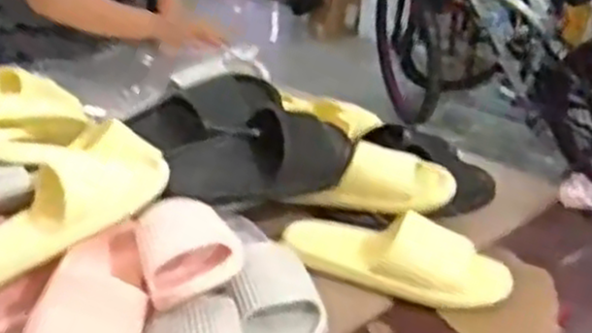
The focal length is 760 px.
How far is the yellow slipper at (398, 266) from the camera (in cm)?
89.7
